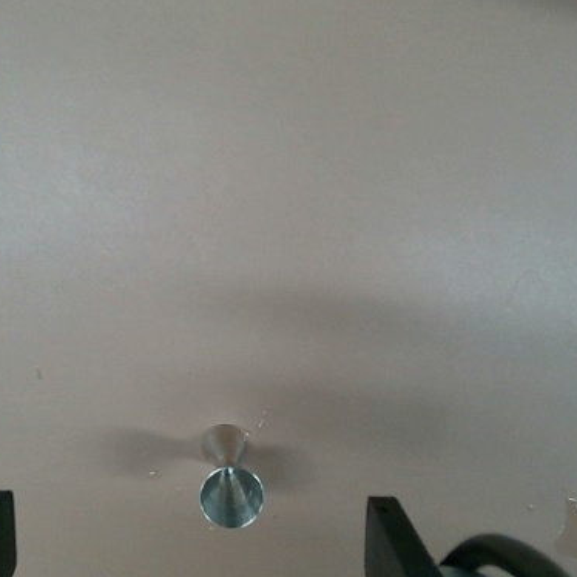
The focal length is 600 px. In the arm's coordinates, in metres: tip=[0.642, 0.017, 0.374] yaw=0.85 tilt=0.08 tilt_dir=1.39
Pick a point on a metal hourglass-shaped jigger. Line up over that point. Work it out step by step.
Metal hourglass-shaped jigger: at (232, 494)
Going straight down, the gripper lands at: (189, 348)
Offset right in the picture ≈ 0.031 m
Offset up in the picture ≈ -0.102 m
Picture right, in the arm's axes = (cos(yaw), sin(yaw)) = (cos(0.85), sin(0.85)) = (0.660, 0.751)
Picture up, in the arm's axes = (-sin(yaw), cos(yaw)) = (-0.751, 0.660)
Move = offset right × picture right + offset up × picture up = 0.031 × (0.660, 0.751) + (-0.102) × (-0.751, 0.660) = (0.097, -0.044) m
New position = tip + move = (0.642, 0.017) + (0.097, -0.044) = (0.739, -0.027) m
Distance to move = √(0.097² + (-0.044)²) = 0.107 m
Lined up already (within 0.02 m)? 0.107 ≥ 0.02, so no
